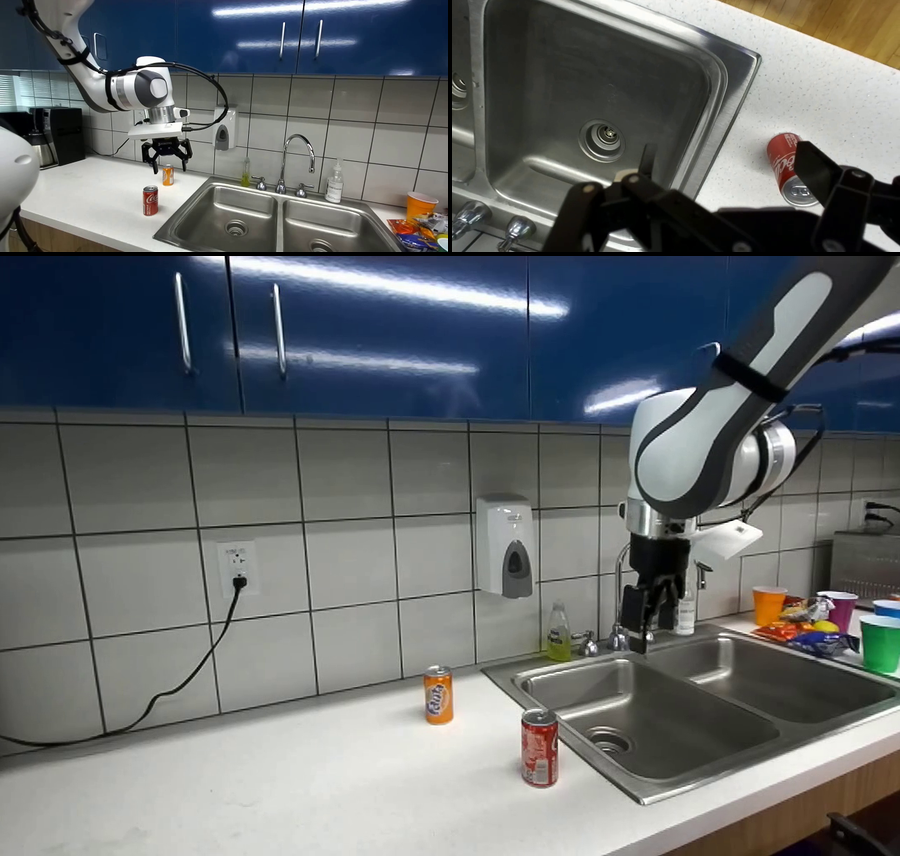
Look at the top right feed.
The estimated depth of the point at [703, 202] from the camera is 47.3 centimeters.
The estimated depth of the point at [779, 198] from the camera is 45.0 centimeters.
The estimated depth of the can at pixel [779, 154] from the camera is 36.3 centimeters.
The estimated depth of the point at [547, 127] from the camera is 58.4 centimeters.
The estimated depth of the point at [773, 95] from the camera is 37.6 centimeters.
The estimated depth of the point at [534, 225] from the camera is 54.0 centimeters.
